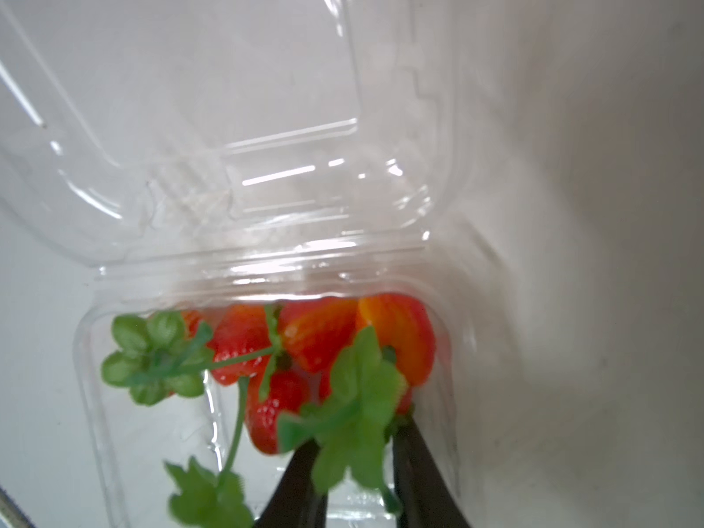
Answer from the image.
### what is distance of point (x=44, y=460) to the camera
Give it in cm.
12.5cm

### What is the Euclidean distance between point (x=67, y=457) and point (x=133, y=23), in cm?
15.8cm

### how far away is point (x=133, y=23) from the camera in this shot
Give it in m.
0.092m

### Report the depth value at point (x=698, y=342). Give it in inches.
3.4in

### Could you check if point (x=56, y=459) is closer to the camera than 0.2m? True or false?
true

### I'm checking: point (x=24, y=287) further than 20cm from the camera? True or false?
false

